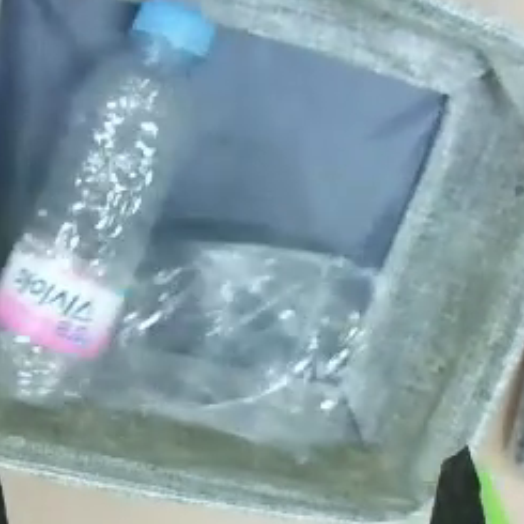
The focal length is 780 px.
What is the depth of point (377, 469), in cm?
36.9
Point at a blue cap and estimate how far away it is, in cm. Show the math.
Pixel: (170, 20)
Edges: (140, 9), (213, 39)
Size in pixels = sqrt((213 - 140)^2 + (39 - 9)^2) = 79 px
Actual size: about 3.3 cm
Distance = focal length * actual size / size in pixels = 780 * 3.3 / 79 = 32.6 cm
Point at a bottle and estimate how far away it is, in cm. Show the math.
Pixel: (54, 304)
Edges: (48, 180), (156, 222)
Size in pixels = sqrt((156 - 48)^2 + (222 - 180)^2) = 116 px
Actual size: about 4.7 cm
Distance = focal length * actual size / size in pixels = 780 * 4.7 / 116 = 31.6 cm
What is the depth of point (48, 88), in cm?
32.9
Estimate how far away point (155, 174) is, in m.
0.32
